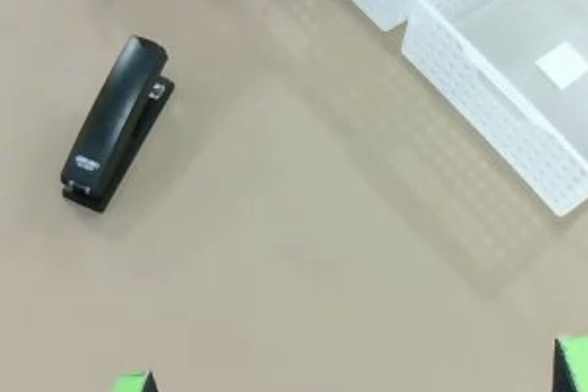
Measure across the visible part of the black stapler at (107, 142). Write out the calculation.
True size ≈ 12.1 cm
Endpoints: (76, 201), (160, 46)
Size in the image = √((160 - 76)² + (201 - 46)²) = 176 px
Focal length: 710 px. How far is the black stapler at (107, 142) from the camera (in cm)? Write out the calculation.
Depth = focal length × true size / size in the image = 710 × 12.1 / 176 = 48.8 cm
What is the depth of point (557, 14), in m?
0.64
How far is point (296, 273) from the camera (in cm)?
48.1
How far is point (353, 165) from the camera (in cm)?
52.9
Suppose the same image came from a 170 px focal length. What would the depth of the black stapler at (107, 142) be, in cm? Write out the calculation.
Depth = focal length × true size / size in the image = 170 × 12.1 / 176 = 11.7 cm
